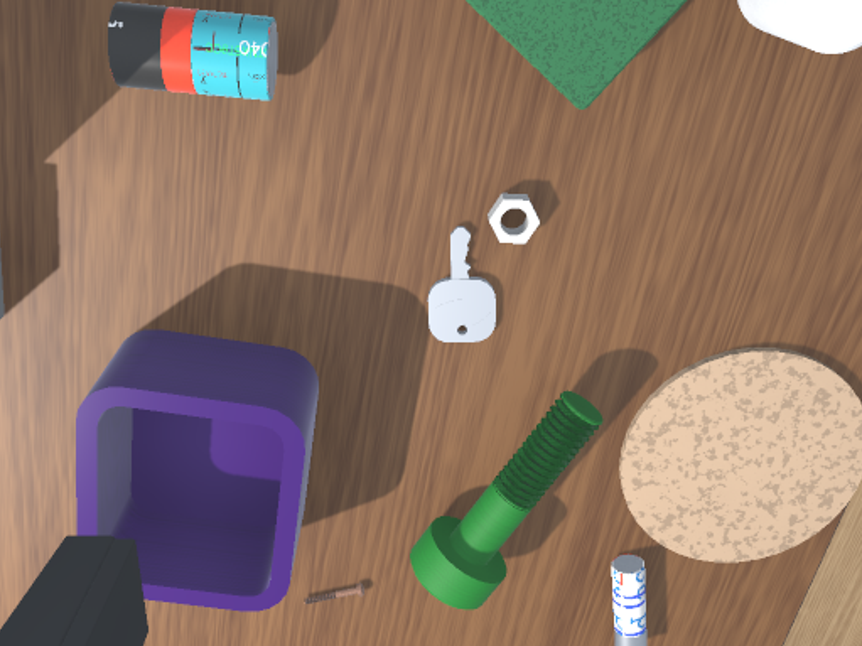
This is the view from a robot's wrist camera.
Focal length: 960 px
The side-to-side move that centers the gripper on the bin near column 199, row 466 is 10.6 centimeters left.
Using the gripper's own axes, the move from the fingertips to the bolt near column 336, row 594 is 5.2 centimeters left, 20.9 centimeters down and 26.2 centimeters forward.
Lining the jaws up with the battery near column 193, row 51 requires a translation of 8.4 centimeters left and 2.4 centimeters up.
